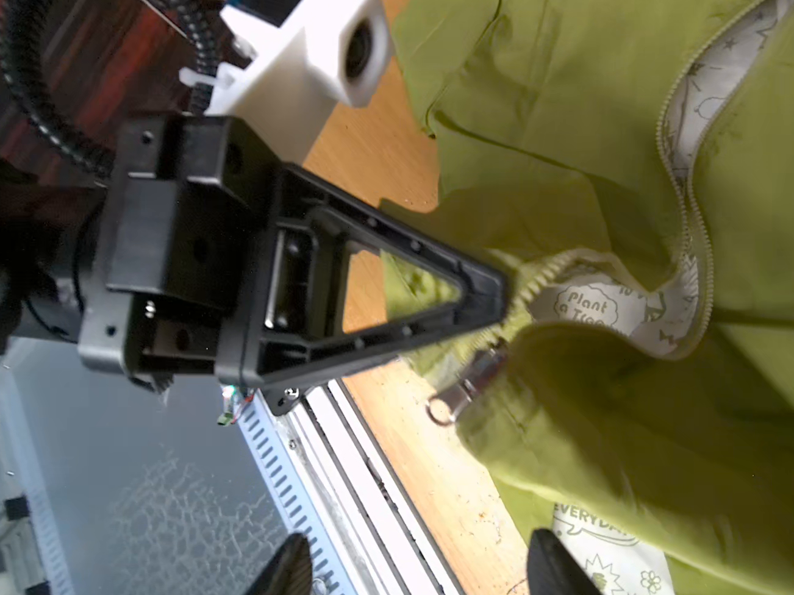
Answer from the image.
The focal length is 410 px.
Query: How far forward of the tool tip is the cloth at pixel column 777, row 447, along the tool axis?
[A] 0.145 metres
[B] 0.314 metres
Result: A
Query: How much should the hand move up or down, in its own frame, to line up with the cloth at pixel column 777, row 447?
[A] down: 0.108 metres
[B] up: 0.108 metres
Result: A
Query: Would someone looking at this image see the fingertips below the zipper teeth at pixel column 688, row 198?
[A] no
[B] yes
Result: B
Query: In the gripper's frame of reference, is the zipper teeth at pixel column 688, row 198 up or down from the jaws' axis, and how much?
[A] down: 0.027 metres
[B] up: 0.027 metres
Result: B
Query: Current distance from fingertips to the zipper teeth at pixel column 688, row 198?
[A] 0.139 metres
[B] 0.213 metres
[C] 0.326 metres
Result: C
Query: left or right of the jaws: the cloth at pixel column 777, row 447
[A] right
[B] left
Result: A
